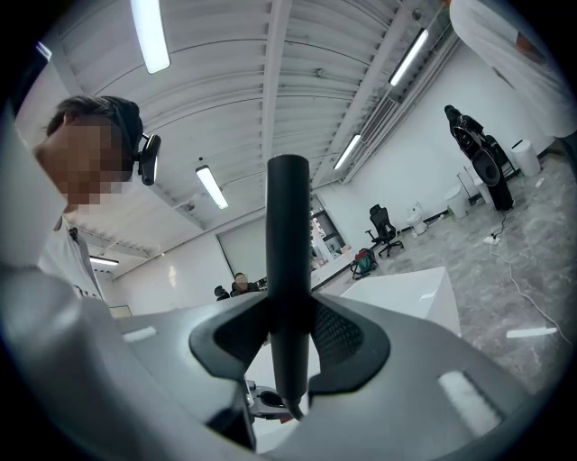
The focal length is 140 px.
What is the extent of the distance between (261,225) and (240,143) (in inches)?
94.16

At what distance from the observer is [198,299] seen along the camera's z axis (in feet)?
9.189

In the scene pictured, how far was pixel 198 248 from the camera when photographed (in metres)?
3.203

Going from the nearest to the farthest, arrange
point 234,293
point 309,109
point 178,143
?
point 178,143 < point 309,109 < point 234,293

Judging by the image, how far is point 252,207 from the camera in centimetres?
371.3

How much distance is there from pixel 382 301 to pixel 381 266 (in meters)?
1.974

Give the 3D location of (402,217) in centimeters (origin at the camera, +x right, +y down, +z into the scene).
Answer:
(302.3, -22.0, 312.1)

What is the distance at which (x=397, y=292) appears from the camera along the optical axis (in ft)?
2.429

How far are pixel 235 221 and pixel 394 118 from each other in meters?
4.651

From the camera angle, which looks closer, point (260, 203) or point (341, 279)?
point (341, 279)

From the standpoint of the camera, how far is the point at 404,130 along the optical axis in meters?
2.158

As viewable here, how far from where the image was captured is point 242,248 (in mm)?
3566

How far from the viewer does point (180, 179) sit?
173.7 centimetres

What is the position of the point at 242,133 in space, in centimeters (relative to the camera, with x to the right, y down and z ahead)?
(-72.2, -134.0, 168.7)

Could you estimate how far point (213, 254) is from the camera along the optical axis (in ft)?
10.699

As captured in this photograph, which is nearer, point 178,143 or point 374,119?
point 178,143

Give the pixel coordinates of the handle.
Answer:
[288,244]

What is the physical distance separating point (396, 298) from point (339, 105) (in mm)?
2901
